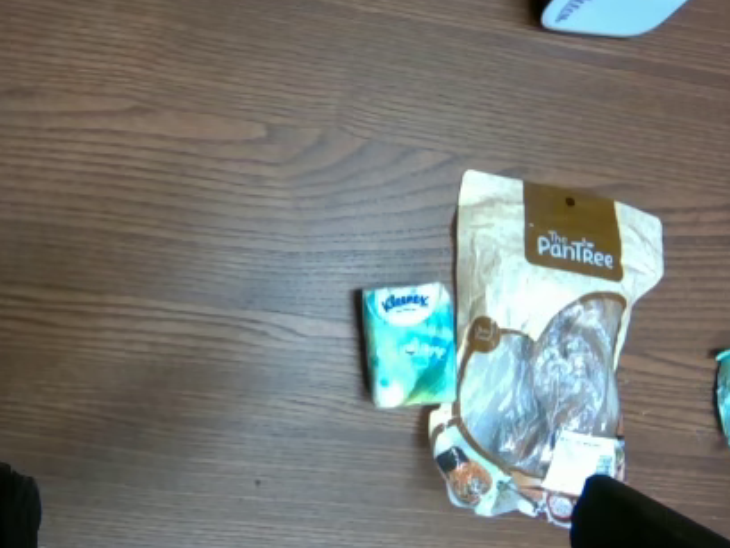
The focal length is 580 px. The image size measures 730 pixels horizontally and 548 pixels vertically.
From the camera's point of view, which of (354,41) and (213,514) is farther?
(354,41)

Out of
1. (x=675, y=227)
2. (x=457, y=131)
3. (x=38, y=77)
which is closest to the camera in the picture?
(x=38, y=77)

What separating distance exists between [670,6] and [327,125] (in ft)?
0.798

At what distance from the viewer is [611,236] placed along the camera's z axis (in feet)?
1.369

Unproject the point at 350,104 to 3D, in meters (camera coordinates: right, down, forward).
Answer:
(-0.011, -0.115, 0.398)

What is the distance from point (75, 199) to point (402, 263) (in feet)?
0.711

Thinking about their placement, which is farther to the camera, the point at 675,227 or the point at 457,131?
the point at 675,227

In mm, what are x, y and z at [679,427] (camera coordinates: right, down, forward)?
(228, 113, 446)

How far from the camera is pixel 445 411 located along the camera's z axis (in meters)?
0.385

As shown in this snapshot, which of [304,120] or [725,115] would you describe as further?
[725,115]

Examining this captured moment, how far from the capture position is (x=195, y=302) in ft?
1.193

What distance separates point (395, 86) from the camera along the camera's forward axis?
407 millimetres

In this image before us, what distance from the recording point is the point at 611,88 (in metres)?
0.449

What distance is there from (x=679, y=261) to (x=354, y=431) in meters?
0.273

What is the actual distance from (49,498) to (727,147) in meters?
0.540

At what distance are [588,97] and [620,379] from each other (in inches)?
8.09

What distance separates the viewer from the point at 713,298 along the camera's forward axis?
460 millimetres

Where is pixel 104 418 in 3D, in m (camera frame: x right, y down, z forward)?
(-0.164, 0.091, 0.345)

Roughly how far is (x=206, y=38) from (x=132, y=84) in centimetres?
5.7

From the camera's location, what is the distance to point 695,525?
0.258 feet

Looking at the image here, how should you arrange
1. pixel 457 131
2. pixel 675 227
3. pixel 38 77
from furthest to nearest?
pixel 675 227 → pixel 457 131 → pixel 38 77

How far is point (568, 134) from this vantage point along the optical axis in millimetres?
438

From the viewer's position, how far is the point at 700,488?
0.448 meters
